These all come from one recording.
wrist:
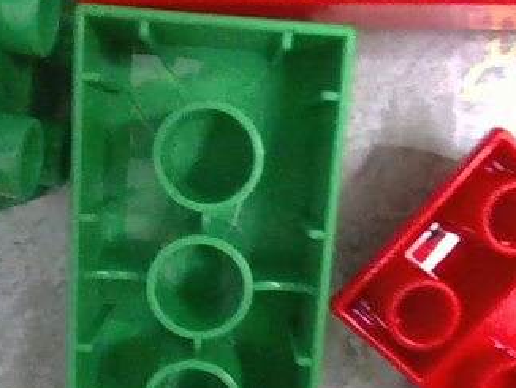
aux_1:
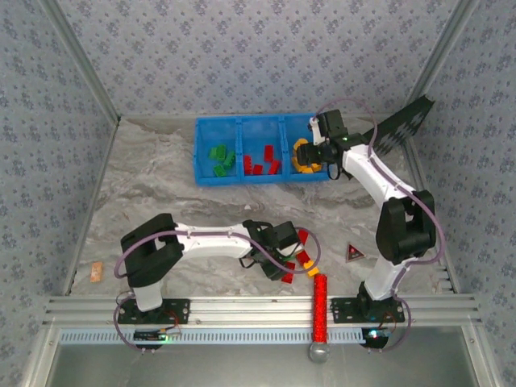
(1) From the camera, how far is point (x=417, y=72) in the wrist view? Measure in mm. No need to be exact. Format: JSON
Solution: {"answer_mm": 96}
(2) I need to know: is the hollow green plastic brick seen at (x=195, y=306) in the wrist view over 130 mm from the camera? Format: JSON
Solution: {"answer": false}
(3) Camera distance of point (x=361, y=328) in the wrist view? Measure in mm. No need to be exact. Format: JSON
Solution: {"answer_mm": 81}
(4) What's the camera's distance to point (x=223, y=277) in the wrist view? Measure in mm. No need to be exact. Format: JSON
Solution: {"answer_mm": 93}
